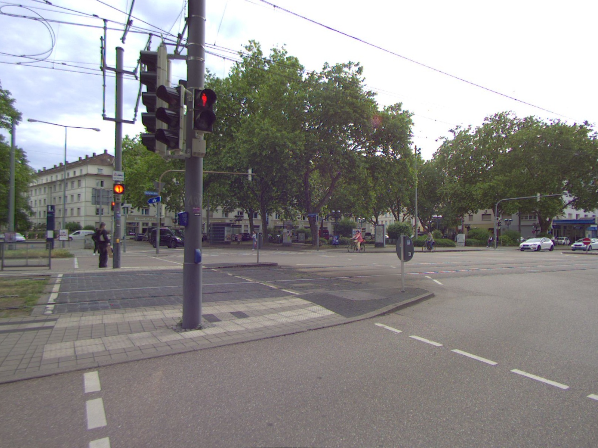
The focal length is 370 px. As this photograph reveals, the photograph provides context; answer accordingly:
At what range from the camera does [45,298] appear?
290 inches

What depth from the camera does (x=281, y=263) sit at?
1605 centimetres

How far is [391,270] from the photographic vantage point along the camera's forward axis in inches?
532

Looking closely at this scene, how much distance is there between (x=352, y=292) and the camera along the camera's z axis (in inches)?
312

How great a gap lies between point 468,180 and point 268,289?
69.5 m

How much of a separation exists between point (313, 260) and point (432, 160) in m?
65.1

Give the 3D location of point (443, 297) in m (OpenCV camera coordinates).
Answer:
(3.22, 1.58, 8.32)

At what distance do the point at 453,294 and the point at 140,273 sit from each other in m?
9.42

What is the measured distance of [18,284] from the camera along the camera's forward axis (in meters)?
8.97

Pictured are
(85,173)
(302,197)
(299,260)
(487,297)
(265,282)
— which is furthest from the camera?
(85,173)

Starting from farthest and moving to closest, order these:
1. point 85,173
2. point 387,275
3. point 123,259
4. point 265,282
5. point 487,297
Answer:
point 85,173 > point 123,259 > point 387,275 > point 265,282 > point 487,297

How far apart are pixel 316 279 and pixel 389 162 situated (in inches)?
1206

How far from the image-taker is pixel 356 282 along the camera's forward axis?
10393 mm

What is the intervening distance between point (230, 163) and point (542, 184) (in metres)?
47.9

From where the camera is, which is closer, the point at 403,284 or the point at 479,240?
the point at 403,284

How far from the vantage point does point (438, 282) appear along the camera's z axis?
1065 centimetres

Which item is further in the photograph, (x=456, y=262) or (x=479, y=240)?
(x=479, y=240)

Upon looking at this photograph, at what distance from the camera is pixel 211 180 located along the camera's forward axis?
46.7 metres

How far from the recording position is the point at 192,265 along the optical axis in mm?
5066

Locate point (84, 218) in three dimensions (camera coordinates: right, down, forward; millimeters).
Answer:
(-46340, -1048, 78204)

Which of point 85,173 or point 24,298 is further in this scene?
point 85,173

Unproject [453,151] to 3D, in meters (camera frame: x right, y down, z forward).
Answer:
(29.06, -13.13, 70.46)

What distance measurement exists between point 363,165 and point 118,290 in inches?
1225
